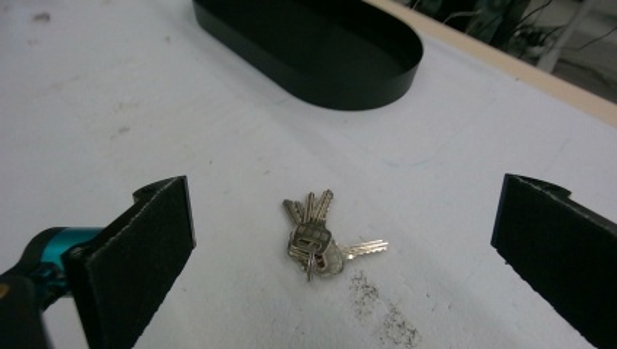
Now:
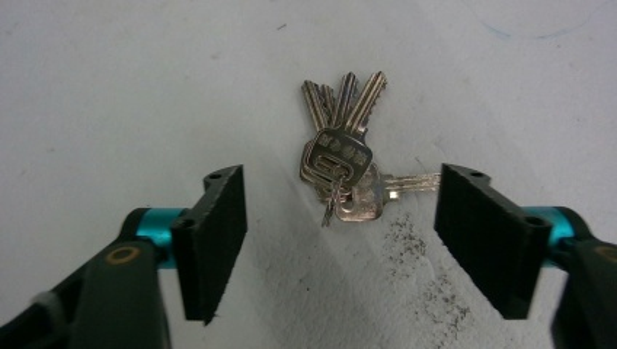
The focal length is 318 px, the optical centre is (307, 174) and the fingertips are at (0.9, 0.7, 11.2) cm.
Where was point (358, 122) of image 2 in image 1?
[320, 217]
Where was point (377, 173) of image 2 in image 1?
[336, 245]
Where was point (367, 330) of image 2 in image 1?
out of view
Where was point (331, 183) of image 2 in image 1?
[308, 255]
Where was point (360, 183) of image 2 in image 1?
[326, 252]
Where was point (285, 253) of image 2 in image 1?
[284, 309]
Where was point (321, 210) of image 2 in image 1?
[304, 276]
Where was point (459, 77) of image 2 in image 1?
[375, 189]
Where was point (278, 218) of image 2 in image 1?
[276, 286]
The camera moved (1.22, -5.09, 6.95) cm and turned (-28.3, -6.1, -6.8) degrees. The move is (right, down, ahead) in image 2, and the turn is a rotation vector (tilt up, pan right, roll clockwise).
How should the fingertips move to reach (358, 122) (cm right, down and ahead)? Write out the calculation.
Match in image 1: (320, 217)
Lens distortion: small
Without the rotation = (320, 217) rotated by (28.3, 6.1, 6.8) degrees = (361, 58)
Shift in y = 58 - 122 = -64 px
Pixels from centre = 58 - 174 = -116 px
Depth = (focal length * move down - pixels from centre * move ahead) / shift = (318 * (-5.09) - (-116) * 6.95) / (-64) = (-1618.62 - (-806.2)) / (-64) = -812.42 / (-64) = 12.7 cm
Right of the camera = (x - centre x) * depth / focal length = (358 - 307) * 12.7 / 318 = 2.0 cm
Down from the camera = (y - centre y) * depth / focal length = (122 - 174) * 12.7 / 318 = -2.1 cm
Offset = (right, down, depth) - fingertips = (2.0, -2.1, 12.7) - (0.9, 0.7, 11.2) = (1.1, -2.8, 1.5) cm
Would closing now pinch that exact spot? no
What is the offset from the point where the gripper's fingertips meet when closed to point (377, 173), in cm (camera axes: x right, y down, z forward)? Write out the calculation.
Match in image 1: (336, 245)
Lens distortion: small
Without the rotation = (336, 245) rotated by (28.3, 6.1, 6.8) degrees = (372, 90)
Shift in y = 90 - 173 = -83 px
Pixels from centre = 90 - 174 = -84 px
Depth = (focal length * move down - pixels from centre * move ahead) / shift = (318 * (-5.09) - (-84) * 6.95) / (-83) = (-1618.62 - (-583.8)) / (-83) = -1034.82 / (-83) = 12.5 cm
Right of the camera = (x - centre x) * depth / focal length = (377 - 307) * 12.5 / 318 = 2.8 cm
Down from the camera = (y - centre y) * depth / focal length = (173 - 174) * 12.5 / 318 = 0.0 cm
Offset = (right, down, depth) - fingertips = (2.8, 0.0, 12.5) - (0.9, 0.7, 11.2) = (1.9, -0.7, 1.3) cm
Would closing now pinch that exact spot? maybe
